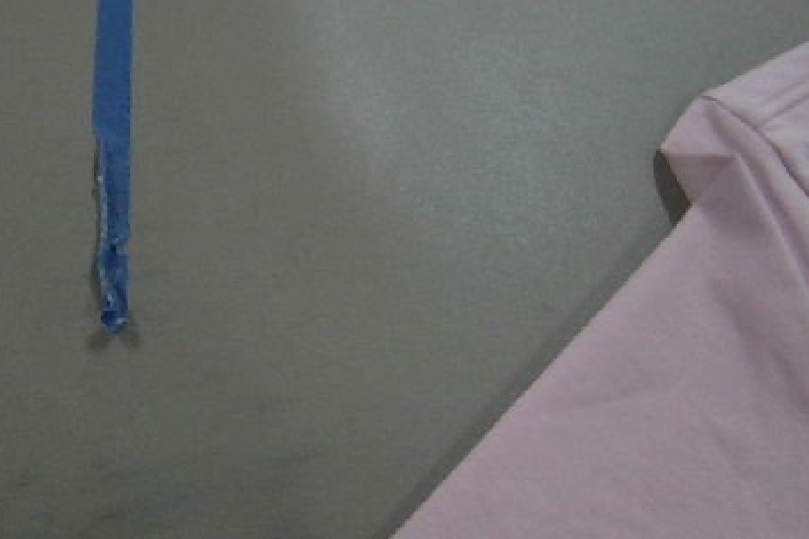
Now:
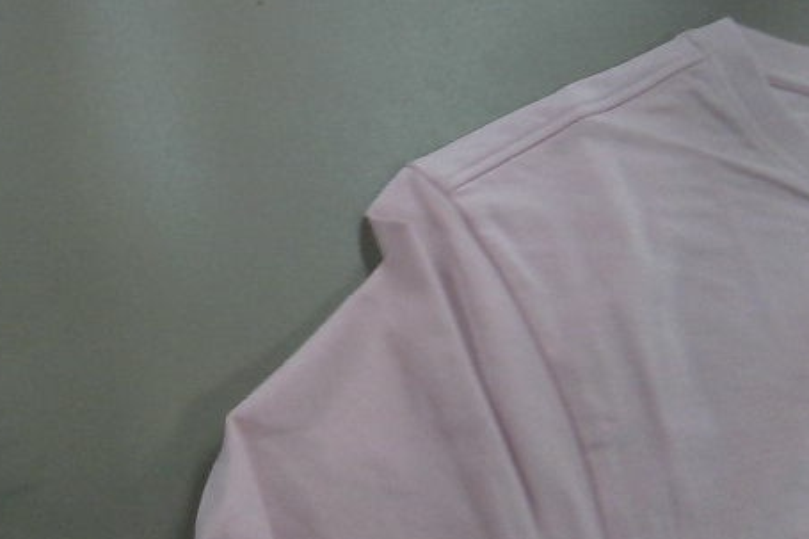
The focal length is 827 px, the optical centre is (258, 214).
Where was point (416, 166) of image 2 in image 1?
[713, 97]
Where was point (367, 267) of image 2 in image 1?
[670, 210]
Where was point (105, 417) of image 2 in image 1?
[396, 373]
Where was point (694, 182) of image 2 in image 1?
out of view
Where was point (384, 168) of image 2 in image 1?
[672, 100]
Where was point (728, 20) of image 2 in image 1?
out of view
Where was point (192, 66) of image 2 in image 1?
out of view
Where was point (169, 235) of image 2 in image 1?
[440, 168]
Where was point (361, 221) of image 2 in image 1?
[655, 157]
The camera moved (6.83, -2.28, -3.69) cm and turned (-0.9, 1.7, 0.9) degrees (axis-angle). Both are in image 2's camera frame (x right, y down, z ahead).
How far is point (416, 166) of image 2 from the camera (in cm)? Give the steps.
In image 1: (713, 97)
Lens distortion: small
Corrected for the turn = (713, 97) rotated by (0.9, -1.7, -0.9) degrees = (681, 79)
Parallax in x = 681 - 416 = 265 px
Pixels from centre = 681 - 258 = 423 px
Depth = (focal length × move right - pixels from centre × move ahead) / parallax = (827 × 6.83 - 423 × (-3.69)) / 265 = (5648.41 - (-1560.87)) / 265 = 7209.28 / 265 = 27.2 cm
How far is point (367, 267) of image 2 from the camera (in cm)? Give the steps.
In image 1: (670, 210)
Lens distortion: small
Corrected for the turn = (670, 210) rotated by (0.9, -1.7, -0.9) degrees = (640, 191)
Parallax in x = 640 - 367 = 273 px
Pixels from centre = 640 - 258 = 382 px
Depth = (focal length × move right - pixels from centre × move ahead) / parallax = (827 × 6.83 - 382 × (-3.69)) / 273 = (5648.41 - (-1409.58)) / 273 = 7057.99 / 273 = 25.9 cm
